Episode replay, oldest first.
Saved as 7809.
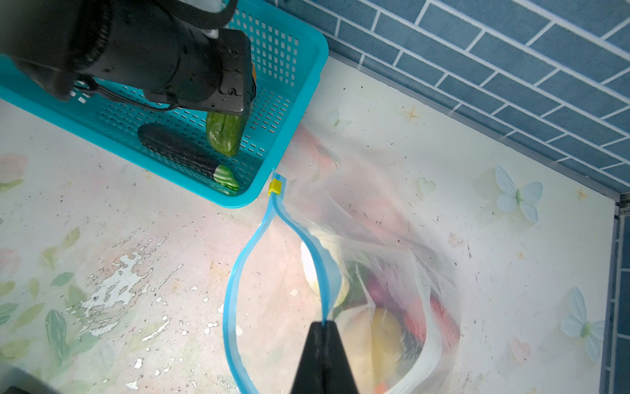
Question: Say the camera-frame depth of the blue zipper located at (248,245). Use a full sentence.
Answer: Along the camera's viewing axis, the blue zipper located at (248,245) is 34.6 cm out.

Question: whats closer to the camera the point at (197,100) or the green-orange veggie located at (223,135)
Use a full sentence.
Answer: Looking at the point at (197,100) and the green-orange veggie located at (223,135), the camera sits closer to the point at (197,100).

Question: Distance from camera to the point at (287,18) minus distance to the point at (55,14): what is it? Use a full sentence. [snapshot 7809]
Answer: The camera's distance to the point at (287,18) is greater than its distance to the point at (55,14) by 21.7 cm.

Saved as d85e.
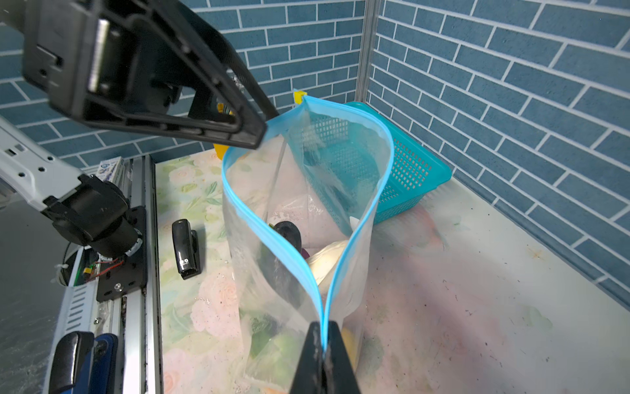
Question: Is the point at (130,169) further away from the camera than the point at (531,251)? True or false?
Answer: true

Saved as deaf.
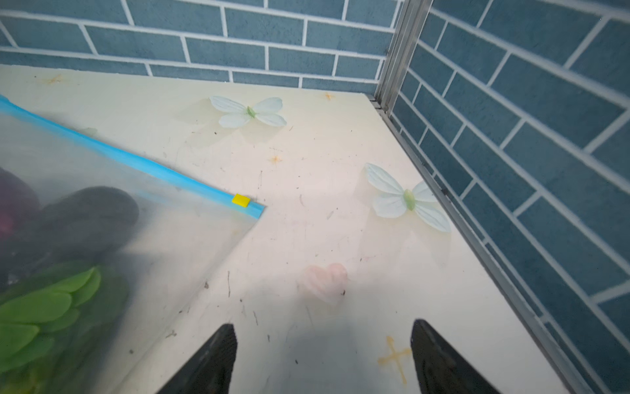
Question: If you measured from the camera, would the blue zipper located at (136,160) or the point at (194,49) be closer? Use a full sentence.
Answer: Of the two, the blue zipper located at (136,160) and the point at (194,49), the one nearest the camera is the blue zipper located at (136,160).

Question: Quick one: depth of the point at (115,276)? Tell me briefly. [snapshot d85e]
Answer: The depth of the point at (115,276) is 39.7 cm.

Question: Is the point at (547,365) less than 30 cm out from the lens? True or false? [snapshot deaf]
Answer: true

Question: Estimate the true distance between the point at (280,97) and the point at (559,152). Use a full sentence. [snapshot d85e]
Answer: distance from the point at (280,97) to the point at (559,152) is roughly 70.1 cm

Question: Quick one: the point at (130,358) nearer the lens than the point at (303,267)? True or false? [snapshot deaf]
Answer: true

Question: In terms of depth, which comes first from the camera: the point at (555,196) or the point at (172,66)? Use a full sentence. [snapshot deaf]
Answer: Of the point at (555,196) and the point at (172,66), the lower depth value goes to the point at (555,196).

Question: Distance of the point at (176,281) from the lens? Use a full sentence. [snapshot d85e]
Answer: The point at (176,281) lies at roughly 40.3 cm from the camera.

